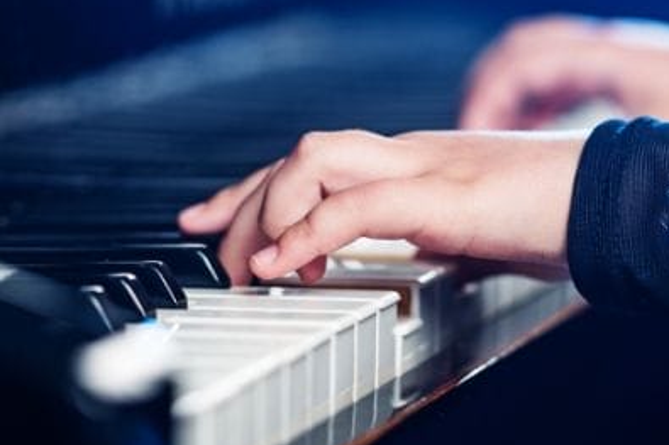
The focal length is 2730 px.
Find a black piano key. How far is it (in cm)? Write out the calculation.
Position in the image: (141, 271)
Edges: (29, 263), (183, 291)
Apparent size = √((183 − 29)² + (291 − 263)²) = 157 px
Actual size ≈ 5.4 cm
Depth = focal length × actual size ÷ apparent size = 2730 × 5.4 ÷ 157 = 93.9 cm
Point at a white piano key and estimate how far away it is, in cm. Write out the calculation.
Position in the image: (336, 300)
Edges: (190, 290), (392, 342)
Apparent size = √((392 − 190)² + (342 − 290)²) = 209 px
Actual size ≈ 7.2 cm
Depth = focal length × actual size ÷ apparent size = 2730 × 7.2 ÷ 209 = 94.0 cm
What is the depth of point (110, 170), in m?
1.138
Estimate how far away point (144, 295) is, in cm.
92.0
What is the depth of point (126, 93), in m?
1.289
